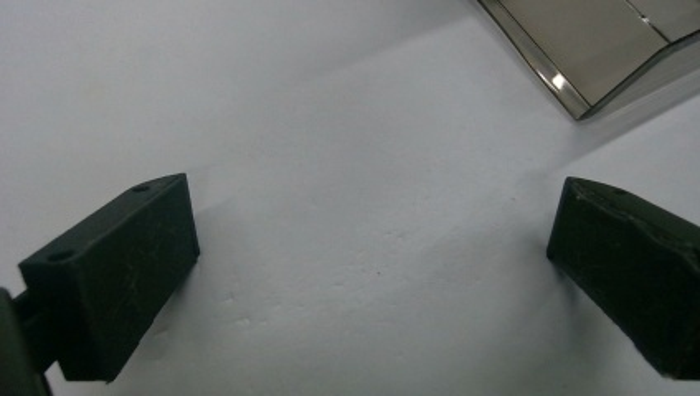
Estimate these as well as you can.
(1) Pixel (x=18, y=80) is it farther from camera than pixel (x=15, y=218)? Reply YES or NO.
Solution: YES
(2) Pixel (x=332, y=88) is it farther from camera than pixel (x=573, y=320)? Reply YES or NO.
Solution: YES
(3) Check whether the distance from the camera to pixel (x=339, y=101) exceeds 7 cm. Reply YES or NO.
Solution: YES
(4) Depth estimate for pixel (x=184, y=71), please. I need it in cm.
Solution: roughly 11.3 cm
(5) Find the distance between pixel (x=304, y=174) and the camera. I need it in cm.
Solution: roughly 10.1 cm
